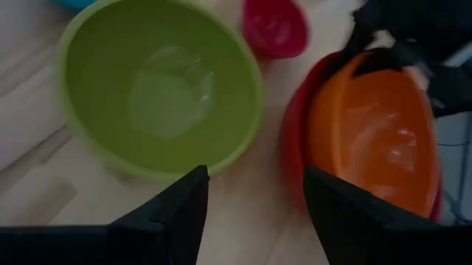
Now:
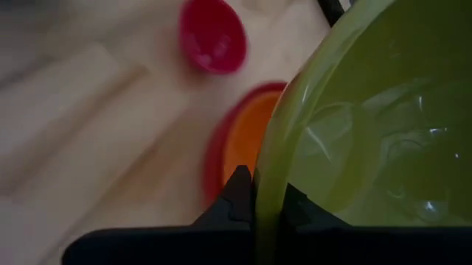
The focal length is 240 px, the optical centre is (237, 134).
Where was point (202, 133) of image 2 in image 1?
[275, 118]
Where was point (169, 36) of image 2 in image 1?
[234, 32]
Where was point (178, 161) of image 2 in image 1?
[257, 146]
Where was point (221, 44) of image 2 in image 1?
[282, 31]
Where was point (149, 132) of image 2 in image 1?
hidden
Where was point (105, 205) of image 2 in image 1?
hidden
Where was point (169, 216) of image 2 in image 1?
[256, 199]
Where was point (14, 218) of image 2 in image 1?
[133, 198]
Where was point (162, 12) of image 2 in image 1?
[225, 12]
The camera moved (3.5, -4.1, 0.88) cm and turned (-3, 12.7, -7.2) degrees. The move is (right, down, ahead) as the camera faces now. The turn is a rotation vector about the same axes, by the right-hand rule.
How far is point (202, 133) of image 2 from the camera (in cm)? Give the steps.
Match in image 1: (275, 118)
Lens distortion: small
Without the rotation = (275, 118) rotated by (3, -12.7, 7.2) degrees = (224, 107)
Disparity in y = 107 - 133 = -26 px
Pixels from centre = 107 - 134 = -27 px
Depth = (focal length · move down - pixels from centre · move ahead) / disparity = (240 · (-4.1) - (-27) · 0.88) / (-26) = (-984 - (-23.76)) / (-26) = -960.24 / (-26) = 36.9 cm
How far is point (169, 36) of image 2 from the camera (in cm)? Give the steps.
Match in image 1: (234, 32)
Lens distortion: small
Without the rotation = (234, 32) rotated by (3, -12.7, 7.2) degrees = (194, 11)
Disparity in x = 194 - 169 = 25 px
Pixels from centre = 194 - 237 = -43 px
Depth = (focal length · move right - pixels from centre · move ahead) / disparity = (240 · 3.5 - (-43) · 0.88) / 25 = (840 - (-37.84)) / 25 = 877.84 / 25 = 35.1 cm
